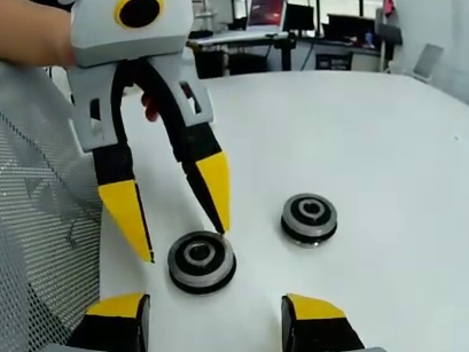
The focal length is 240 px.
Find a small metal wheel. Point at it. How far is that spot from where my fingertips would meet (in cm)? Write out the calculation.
Where the fingertips would meet: pixel (222, 287), depth ~ 12.5 cm
Small metal wheel: pixel (202, 261), depth ~ 14.3 cm
Forward = object depth - fingertip depth = 14.3 - 12.5 = 1.8 cm
Right of the fingertips ~ -1.2 cm
Down from the fingertips ~ -0.9 cm
Straight-line distance = sqrt(forward**2 + right**2 + down**2) = sqrt(1.8**2 + (-1.2)**2 + (-0.9)**2) = 2.3 cm
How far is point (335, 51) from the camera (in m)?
1.528
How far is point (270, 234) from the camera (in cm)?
17.7
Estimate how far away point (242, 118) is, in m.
0.353
